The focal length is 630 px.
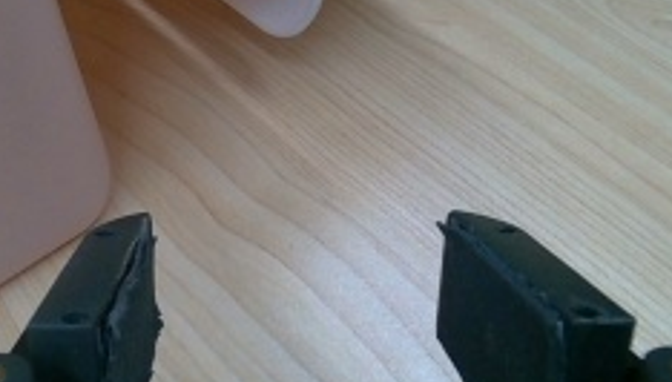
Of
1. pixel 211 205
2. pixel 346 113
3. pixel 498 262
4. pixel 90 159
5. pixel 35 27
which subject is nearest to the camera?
pixel 498 262

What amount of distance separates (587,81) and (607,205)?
0.055 metres

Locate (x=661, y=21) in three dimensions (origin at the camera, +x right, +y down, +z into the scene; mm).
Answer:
(126, -66, 268)

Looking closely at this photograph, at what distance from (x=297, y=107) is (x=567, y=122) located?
0.311 ft

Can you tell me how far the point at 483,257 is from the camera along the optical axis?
91mm

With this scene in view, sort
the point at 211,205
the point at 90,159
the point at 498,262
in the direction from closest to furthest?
1. the point at 498,262
2. the point at 90,159
3. the point at 211,205

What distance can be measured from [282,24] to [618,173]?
12.3cm

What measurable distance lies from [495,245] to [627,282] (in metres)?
0.125

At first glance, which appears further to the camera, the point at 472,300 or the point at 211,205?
the point at 211,205

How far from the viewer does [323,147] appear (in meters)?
0.220

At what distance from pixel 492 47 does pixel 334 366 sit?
0.144 metres

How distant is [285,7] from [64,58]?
0.285ft

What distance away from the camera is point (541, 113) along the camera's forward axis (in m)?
0.235

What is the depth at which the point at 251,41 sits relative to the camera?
0.250 meters

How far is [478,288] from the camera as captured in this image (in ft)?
0.303

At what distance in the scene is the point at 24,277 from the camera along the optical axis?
183mm

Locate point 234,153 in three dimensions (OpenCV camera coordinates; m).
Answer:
(-0.036, -0.013, 0.216)

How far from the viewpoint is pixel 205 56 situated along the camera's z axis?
0.798 ft

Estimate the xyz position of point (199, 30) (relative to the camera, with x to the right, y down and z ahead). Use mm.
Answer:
(-56, -66, 252)

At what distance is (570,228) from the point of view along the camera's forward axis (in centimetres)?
20.8

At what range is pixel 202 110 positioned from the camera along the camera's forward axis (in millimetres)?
227

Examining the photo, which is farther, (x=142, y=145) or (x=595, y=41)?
(x=595, y=41)
